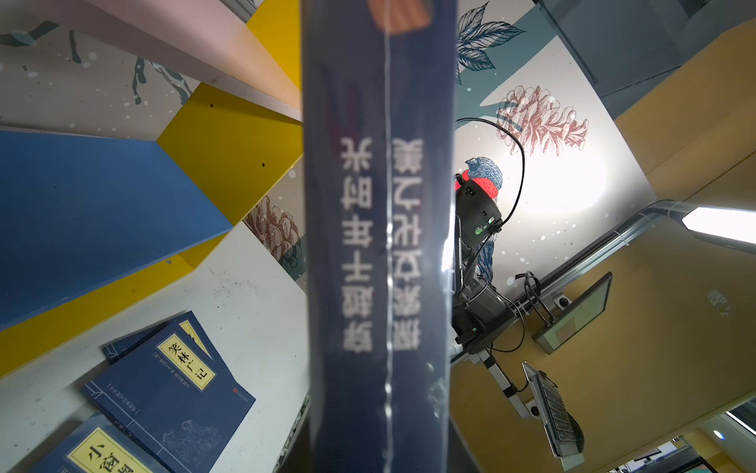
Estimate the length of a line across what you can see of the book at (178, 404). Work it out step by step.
Actual size ≈ 18.4 cm
Edge pixels: (129, 354), (222, 450)
Size in pixels = √((222 − 129)² + (450 − 354)²) = 134 px
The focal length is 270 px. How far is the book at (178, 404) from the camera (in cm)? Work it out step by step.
Distance = focal length × actual size / size in pixels = 270 × 18.4 / 134 = 37.1 cm
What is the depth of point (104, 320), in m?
0.384
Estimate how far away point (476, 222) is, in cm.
30.5
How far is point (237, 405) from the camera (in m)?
0.436
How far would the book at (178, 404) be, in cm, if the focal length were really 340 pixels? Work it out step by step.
Distance = focal length × actual size / size in pixels = 340 × 18.4 / 134 = 46.7 cm
